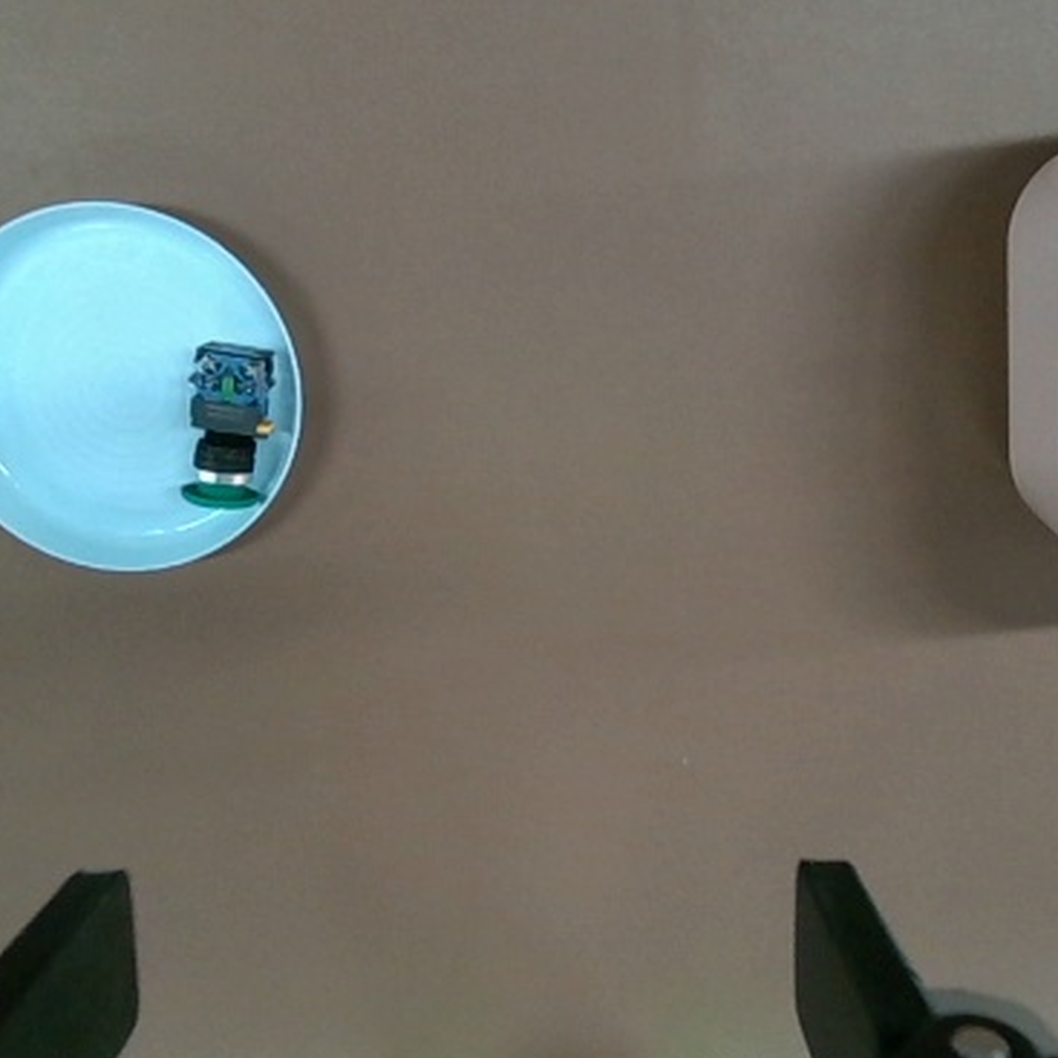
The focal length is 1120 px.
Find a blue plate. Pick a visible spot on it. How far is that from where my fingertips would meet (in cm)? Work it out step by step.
Where the fingertips would meet: pixel (472, 884), depth ≈ 16.4 cm
Blue plate: pixel (67, 327), depth ≈ 55.4 cm
Forward = object depth − fingertip depth = 55.4 − 16.4 = 39.0 cm
Right of the fingertips ≈ -22.6 cm
Down from the fingertips ≈ -12.9 cm
Straight-line distance = √(forward² + right² + down²) = √(39.0² + (-22.6)² + (-12.9)²) = 46.9 cm
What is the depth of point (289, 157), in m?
0.537
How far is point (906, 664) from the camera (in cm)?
61.0
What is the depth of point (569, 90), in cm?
53.1
